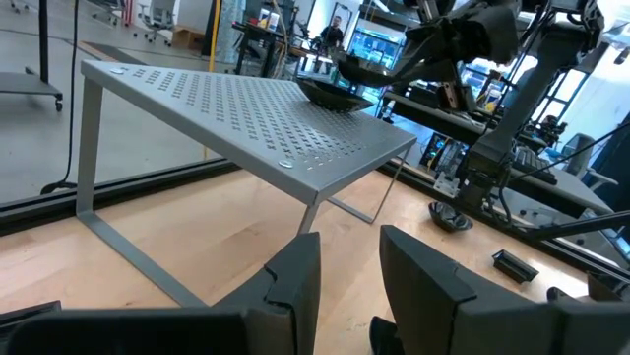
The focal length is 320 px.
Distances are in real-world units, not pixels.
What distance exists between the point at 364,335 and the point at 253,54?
175.95 inches

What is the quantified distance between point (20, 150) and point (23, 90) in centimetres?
61.4

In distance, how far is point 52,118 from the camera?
7.191 ft

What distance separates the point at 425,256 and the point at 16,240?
333mm

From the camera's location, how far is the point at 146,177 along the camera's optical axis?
390 millimetres

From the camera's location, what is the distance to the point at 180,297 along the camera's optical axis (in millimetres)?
262

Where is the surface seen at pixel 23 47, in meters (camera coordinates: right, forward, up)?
(-2.741, 2.940, 1.236)

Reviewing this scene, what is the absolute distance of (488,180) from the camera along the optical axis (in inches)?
26.67

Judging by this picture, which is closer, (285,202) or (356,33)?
(285,202)

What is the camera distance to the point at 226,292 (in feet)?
0.931

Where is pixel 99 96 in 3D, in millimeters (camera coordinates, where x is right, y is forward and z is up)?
(-179, 259, 70)

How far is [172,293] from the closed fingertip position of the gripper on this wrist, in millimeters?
215

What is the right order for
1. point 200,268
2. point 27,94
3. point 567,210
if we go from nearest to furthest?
point 200,268, point 567,210, point 27,94

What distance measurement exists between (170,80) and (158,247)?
156 mm

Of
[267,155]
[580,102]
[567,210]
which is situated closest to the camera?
[267,155]

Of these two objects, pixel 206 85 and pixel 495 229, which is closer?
pixel 206 85

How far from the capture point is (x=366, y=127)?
0.373m

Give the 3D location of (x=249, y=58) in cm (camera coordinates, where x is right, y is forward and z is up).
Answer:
(-92.1, 429.3, 164.8)

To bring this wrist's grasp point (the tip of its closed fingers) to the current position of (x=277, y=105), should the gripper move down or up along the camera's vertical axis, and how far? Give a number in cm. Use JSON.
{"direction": "up", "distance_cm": 9.8}

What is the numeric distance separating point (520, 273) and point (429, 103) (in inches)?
31.62

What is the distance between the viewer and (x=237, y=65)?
421.0 cm

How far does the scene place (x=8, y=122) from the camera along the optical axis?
77.78 inches

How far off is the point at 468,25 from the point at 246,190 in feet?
1.170

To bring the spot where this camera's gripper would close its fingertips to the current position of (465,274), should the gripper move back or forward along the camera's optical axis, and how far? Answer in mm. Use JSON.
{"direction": "back", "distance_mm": 41}

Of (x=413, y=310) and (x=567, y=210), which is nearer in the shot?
(x=413, y=310)

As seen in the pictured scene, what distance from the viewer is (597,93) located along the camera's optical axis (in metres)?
3.142

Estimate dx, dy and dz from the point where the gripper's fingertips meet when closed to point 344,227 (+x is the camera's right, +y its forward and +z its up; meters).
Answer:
(0.028, 0.349, -0.048)
